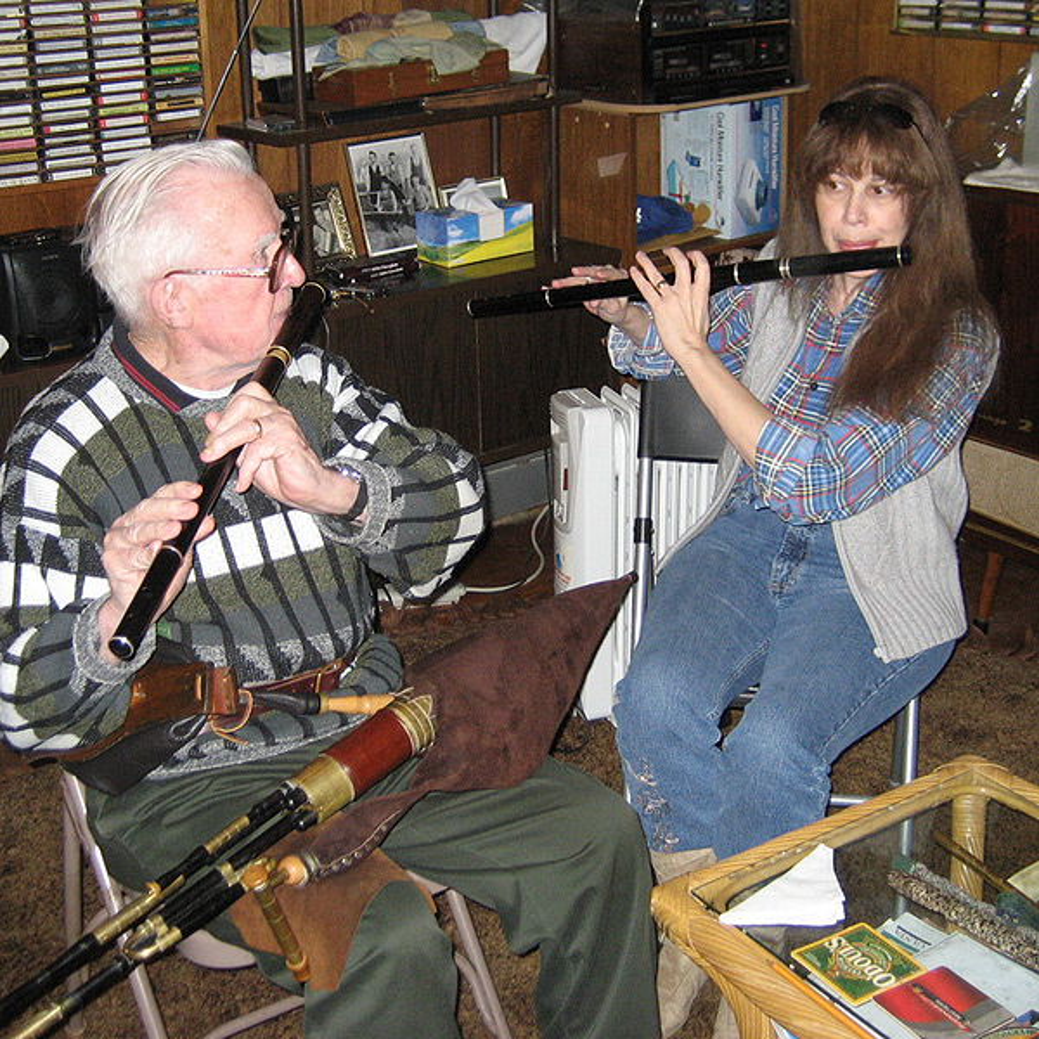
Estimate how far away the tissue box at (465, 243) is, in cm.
282.6
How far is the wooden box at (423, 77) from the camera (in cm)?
254.5
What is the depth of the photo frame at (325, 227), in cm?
281.4
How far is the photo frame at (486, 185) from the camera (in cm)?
298.2
